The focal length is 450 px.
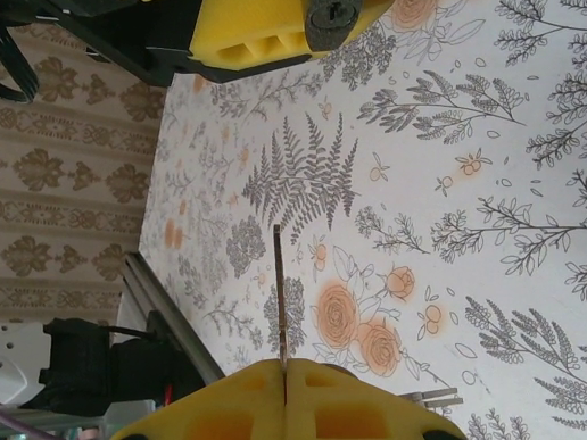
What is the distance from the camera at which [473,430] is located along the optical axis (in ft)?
0.633

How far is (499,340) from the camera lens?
0.614ft

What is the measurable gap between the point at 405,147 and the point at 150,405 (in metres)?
0.464

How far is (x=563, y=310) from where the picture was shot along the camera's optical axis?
16.8cm

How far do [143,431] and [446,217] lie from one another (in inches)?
7.21

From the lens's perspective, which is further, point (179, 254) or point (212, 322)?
point (179, 254)

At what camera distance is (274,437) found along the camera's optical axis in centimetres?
6.3

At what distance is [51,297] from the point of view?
72.8 cm

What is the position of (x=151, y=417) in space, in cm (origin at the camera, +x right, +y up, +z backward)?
(-2.2, -3.1, -6.8)

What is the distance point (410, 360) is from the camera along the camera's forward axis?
0.226 meters

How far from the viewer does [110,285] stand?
0.773 metres

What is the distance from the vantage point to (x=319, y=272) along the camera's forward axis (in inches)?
11.72

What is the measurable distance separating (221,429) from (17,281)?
2.499ft

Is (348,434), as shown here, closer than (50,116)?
Yes

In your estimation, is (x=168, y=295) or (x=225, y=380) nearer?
(x=225, y=380)

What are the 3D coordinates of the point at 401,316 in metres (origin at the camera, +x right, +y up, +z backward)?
(0.056, -0.050, -0.234)

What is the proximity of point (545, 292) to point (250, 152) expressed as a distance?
0.281 m
